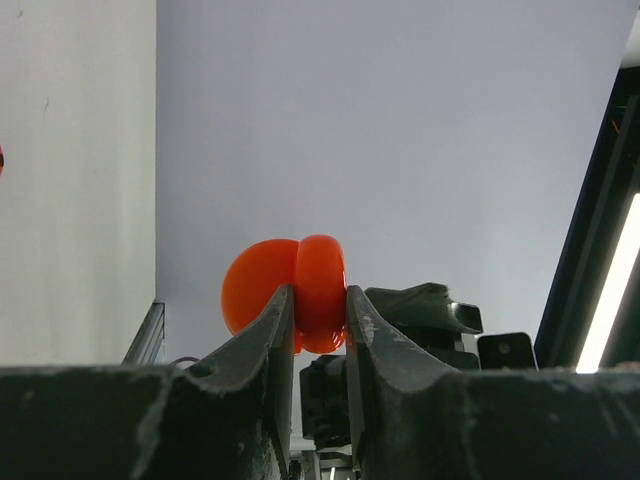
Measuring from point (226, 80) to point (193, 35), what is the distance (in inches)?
3.36

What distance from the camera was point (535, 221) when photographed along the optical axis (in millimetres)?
862

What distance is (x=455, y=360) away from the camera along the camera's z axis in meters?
0.28

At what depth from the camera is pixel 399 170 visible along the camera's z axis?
2.532ft

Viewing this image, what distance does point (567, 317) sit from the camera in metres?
2.06

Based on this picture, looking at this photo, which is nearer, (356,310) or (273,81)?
(356,310)

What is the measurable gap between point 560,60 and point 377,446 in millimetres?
935

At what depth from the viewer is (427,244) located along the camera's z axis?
32.52 inches

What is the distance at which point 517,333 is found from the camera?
311mm

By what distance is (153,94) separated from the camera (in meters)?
0.60

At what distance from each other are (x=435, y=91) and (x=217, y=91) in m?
0.40

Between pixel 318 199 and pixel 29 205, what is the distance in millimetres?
537

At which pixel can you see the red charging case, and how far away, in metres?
(322, 271), 0.140 metres

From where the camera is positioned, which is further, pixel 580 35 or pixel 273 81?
pixel 580 35

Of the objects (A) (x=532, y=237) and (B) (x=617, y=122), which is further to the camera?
(B) (x=617, y=122)

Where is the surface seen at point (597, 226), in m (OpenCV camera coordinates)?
(1.456, -0.068, 2.072)

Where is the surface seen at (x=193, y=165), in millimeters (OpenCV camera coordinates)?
(-238, -132, 698)

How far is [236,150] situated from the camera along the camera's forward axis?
70.5 centimetres
